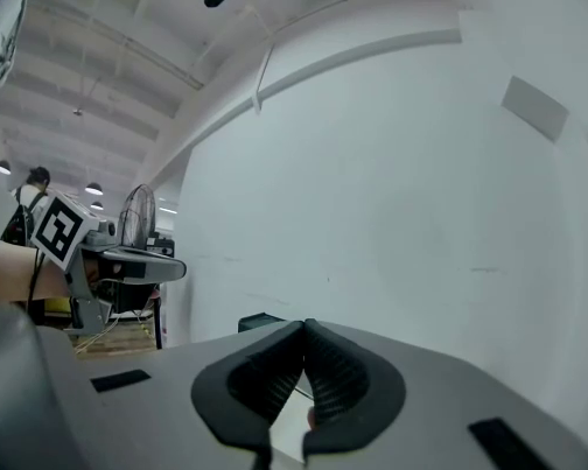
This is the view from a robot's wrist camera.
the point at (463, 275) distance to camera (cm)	37.0
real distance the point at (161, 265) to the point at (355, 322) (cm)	55.6
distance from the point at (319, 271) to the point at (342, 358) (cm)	57.3
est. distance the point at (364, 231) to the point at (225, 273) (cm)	76.9
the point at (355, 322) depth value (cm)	52.8
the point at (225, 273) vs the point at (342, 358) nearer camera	point at (342, 358)
